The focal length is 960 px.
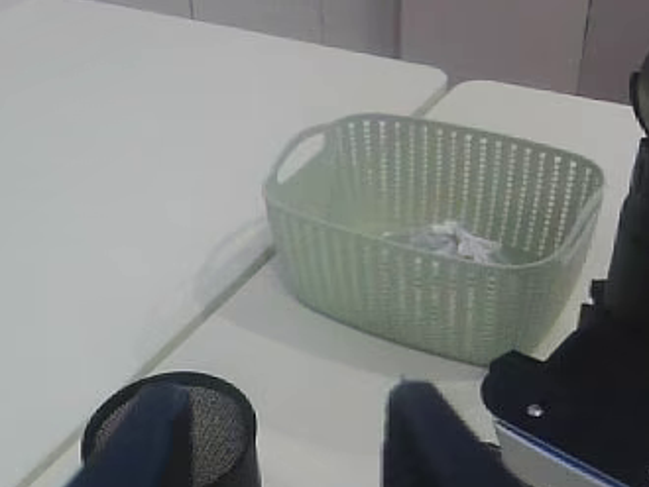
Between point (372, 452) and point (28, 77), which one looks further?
point (28, 77)

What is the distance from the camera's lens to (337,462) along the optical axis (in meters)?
0.58

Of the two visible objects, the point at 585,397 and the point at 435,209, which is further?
the point at 435,209

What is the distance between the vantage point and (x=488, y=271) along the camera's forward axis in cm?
58.4

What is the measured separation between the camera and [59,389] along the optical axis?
2.104 ft

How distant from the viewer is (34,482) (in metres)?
0.58

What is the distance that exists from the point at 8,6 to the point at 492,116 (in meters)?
0.68

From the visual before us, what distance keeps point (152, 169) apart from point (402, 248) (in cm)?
34.8

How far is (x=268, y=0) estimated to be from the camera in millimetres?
1770

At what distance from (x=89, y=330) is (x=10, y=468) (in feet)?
0.43

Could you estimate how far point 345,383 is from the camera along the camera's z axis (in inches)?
25.18

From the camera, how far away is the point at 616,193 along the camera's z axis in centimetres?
81.3

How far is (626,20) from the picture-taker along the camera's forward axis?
1976mm

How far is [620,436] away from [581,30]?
1782 mm

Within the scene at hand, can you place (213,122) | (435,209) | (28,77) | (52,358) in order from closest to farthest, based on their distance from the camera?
(52,358) < (435,209) < (213,122) < (28,77)

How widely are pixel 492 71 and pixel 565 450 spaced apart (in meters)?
1.90

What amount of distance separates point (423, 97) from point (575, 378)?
1.986ft

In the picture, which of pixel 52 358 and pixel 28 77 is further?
pixel 28 77

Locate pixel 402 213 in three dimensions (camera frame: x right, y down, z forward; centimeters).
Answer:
(6.1, -2.4, 76.5)

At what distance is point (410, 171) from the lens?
2.469ft

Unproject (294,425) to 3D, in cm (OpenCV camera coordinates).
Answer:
(-1.9, 11.3, 61.1)

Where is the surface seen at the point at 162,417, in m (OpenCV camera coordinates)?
(-0.018, 0.019, 0.106)

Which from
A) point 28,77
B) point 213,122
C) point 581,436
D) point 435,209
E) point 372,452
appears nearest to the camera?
point 581,436
